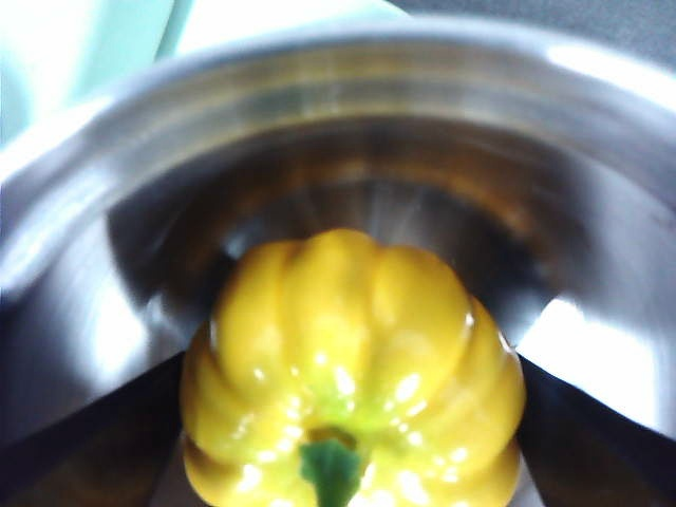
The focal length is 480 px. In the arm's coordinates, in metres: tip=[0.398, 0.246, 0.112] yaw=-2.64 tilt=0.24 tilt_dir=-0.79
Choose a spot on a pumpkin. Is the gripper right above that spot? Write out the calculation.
Pumpkin: at (352, 369)
Spot straight below the gripper: (350, 366)
Error right in the image ≈ 0.002 m
Error up in the image ≈ 0.017 m
Image right, in the arm's axes = (cos(yaw), sin(yaw)) = (cos(-2.64), sin(-2.64)) = (-0.877, -0.481)
Image up, in the arm's axes = (-sin(yaw), cos(yaw)) = (0.481, -0.877)
Move = error right × image right + error up × image up = 0.002 × (-0.877, -0.481) + 0.017 × (0.481, -0.877) = (0.006, -0.016) m
Goal = tip + move = (0.398, 0.246) + (0.006, -0.016) = (0.404, 0.230) m
Length of the move = √(0.006² + (-0.016)²) = 0.017 m
Lined up (within 0.02 m)? 0.017 < 0.02, so yes
